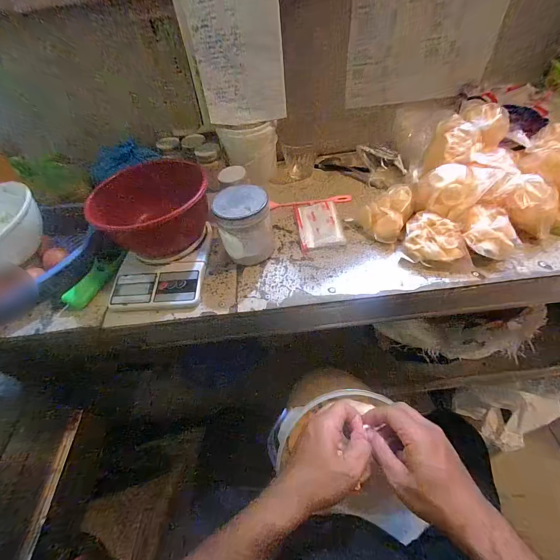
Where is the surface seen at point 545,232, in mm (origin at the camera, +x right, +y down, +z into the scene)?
(423, -75, 447)

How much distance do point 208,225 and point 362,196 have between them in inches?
12.53

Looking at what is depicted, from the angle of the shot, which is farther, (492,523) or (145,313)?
(145,313)

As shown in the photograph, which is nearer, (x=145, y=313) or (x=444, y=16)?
(x=145, y=313)

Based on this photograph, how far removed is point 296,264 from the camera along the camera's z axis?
483 millimetres

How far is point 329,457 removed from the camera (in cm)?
29.5

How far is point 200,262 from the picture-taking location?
18.82 inches

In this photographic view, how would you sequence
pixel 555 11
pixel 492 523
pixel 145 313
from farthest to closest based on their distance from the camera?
pixel 555 11 → pixel 145 313 → pixel 492 523

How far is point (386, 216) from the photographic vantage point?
477 millimetres

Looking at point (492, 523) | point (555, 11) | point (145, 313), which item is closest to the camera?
point (492, 523)

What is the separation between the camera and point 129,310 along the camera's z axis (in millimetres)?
443

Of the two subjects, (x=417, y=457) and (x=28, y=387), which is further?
(x=28, y=387)

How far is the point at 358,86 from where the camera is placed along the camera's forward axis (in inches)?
23.54

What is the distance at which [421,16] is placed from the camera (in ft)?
1.741

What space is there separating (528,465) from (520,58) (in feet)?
4.241

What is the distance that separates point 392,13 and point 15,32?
0.696 m

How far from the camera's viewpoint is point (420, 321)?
64.0 cm

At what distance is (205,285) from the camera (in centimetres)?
47.3

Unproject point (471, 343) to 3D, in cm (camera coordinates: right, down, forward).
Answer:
(41.6, 13.8, 60.9)

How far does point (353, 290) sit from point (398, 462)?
0.227m

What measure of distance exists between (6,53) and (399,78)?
2.562 ft

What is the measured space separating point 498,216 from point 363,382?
0.506 metres

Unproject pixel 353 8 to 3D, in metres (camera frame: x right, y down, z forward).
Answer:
(0.135, -0.499, 0.516)
